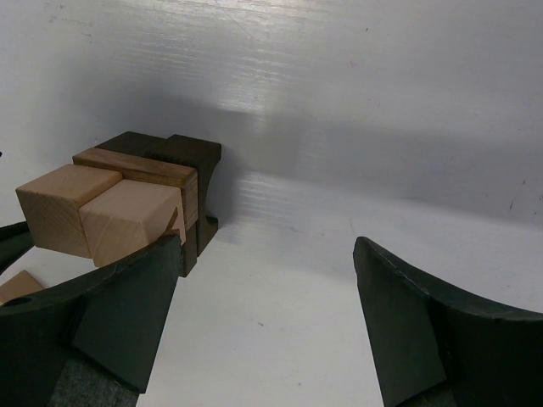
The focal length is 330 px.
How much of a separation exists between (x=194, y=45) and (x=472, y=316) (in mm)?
161

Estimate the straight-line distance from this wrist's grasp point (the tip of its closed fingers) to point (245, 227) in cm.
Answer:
6.0

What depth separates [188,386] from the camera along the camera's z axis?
12.25 inches

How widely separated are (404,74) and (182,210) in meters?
0.118

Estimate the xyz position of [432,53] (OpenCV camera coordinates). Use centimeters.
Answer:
(6.5, -6.3, 14.0)

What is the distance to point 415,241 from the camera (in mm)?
183

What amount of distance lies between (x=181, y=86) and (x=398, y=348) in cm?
15.5

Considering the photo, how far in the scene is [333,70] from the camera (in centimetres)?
15.3

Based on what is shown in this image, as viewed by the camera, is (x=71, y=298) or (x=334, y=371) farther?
(x=334, y=371)

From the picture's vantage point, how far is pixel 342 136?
16.6 centimetres

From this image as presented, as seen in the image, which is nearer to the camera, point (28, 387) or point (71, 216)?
point (28, 387)

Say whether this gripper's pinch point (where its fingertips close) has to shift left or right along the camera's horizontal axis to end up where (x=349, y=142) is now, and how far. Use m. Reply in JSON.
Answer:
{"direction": "right", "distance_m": 0.041}

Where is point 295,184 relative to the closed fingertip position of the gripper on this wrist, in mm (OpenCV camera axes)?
(15, -28, 35)

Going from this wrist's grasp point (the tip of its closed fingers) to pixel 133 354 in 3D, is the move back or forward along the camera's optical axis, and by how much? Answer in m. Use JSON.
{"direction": "back", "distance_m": 0.046}

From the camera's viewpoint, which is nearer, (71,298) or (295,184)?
(71,298)

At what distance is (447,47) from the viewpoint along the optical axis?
138mm

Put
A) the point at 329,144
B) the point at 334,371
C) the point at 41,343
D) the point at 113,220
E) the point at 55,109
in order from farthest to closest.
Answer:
the point at 334,371, the point at 55,109, the point at 329,144, the point at 113,220, the point at 41,343

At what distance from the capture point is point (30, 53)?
0.614 ft

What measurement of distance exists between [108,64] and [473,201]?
0.203 m

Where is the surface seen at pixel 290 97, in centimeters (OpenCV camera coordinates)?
(0.6, -5.1, 16.3)

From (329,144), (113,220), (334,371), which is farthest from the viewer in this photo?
(334,371)

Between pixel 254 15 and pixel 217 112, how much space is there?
0.050 meters

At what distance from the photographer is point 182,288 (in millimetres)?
248

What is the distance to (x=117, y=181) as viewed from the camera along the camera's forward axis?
0.497 feet

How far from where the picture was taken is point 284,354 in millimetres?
255

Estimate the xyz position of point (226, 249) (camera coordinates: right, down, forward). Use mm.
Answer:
(-34, 32, 220)

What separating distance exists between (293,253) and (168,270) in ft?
0.299
